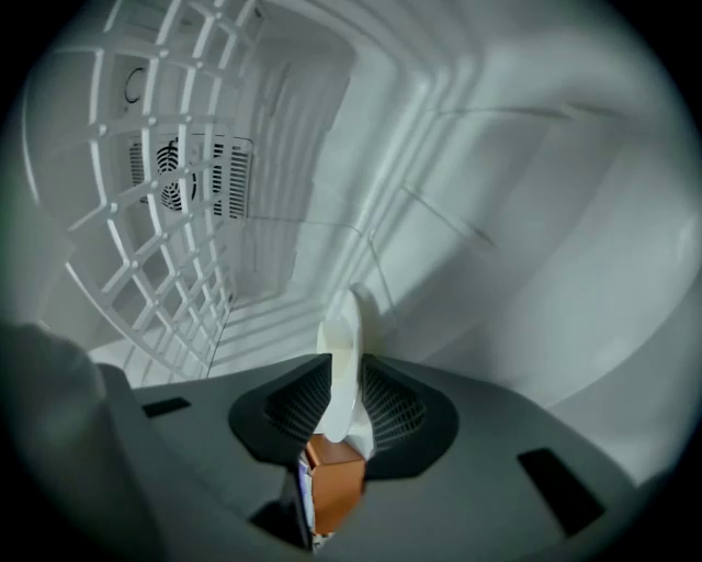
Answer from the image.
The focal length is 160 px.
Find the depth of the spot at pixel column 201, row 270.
Close to 5.2 in.

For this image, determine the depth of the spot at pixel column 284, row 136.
Looks like 5.1 in.

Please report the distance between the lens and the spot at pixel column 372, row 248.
The depth is 6.2 in.

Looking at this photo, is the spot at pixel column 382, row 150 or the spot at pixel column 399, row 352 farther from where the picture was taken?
The spot at pixel column 382, row 150, I'd say.

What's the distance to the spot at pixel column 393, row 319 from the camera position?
Estimated at 4.1 in.

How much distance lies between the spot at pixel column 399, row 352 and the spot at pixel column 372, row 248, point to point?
About 3.9 in apart.

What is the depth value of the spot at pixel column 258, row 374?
Depth: 2.6 in.

